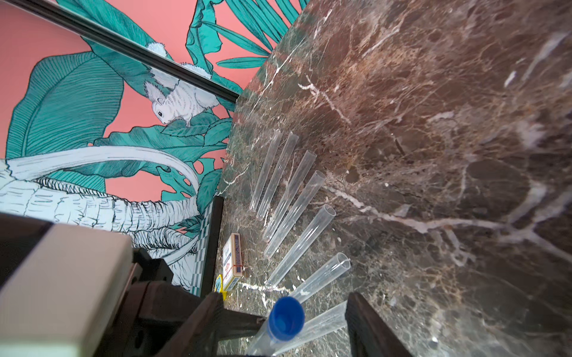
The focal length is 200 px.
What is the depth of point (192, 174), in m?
0.705
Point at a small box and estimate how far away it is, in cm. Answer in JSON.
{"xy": [233, 268], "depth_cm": 37.4}
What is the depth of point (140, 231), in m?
0.620
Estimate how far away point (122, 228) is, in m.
0.597
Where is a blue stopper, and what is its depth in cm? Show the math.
Position in the image: (287, 317)
Endpoints: (271, 311), (302, 327)
Size in the image = √((302 - 271)² + (327 - 311)²) = 35 px
Physical size ≈ 1.7 cm
Depth = focal length · physical size / size in the image = 200 · 1.7 / 35 = 9.7 cm
